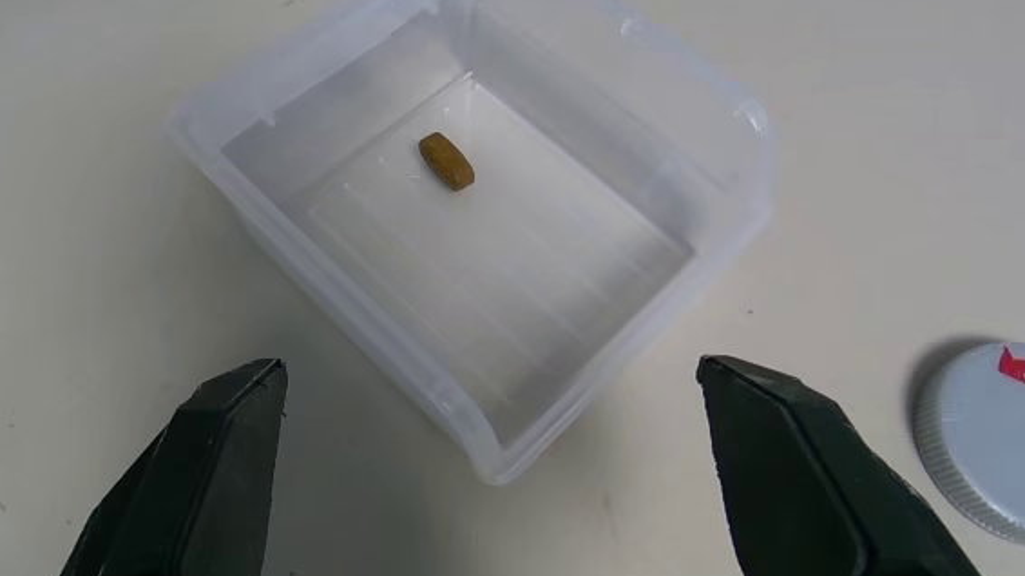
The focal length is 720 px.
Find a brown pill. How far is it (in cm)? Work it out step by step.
Location: (448, 160)
Endpoints: (423, 138), (470, 185)
Span in pixels = sqrt((470 - 423)^2 + (185 - 138)^2) = 66 px
Physical span: about 2.0 cm
Distance from the camera = focal length * physical span / span in pixels = 720 * 2.0 / 66 = 21.8 cm
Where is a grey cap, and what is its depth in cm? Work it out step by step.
Location: (975, 444)
Endpoints: (969, 350), (969, 518)
Span in pixels = 518 - 350 = 168 px
Physical span: about 4.3 cm
Distance from the camera = focal length * physical span / span in pixels = 720 * 4.3 / 168 = 18.4 cm
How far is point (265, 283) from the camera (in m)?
0.193
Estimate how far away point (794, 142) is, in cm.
21.5
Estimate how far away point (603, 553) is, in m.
0.164
